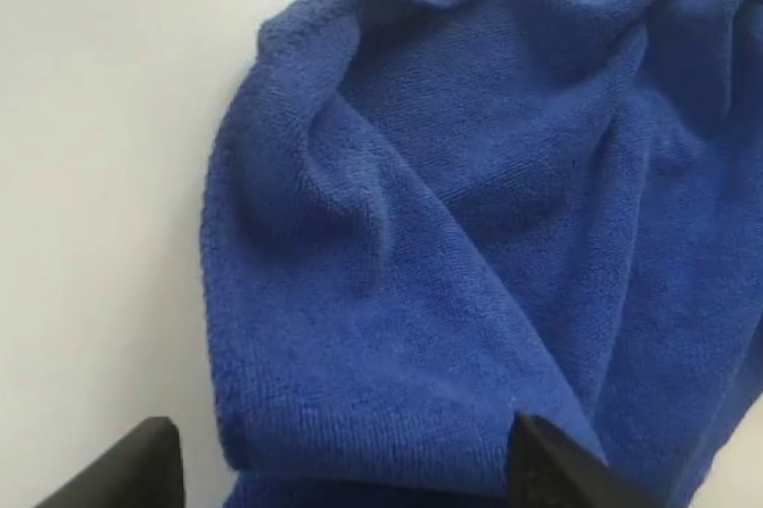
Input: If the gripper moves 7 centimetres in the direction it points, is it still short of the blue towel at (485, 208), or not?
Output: yes
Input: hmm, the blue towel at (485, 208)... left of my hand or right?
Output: right
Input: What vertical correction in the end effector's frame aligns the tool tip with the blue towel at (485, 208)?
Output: 2.4 centimetres up
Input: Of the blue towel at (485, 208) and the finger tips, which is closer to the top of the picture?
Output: the blue towel at (485, 208)
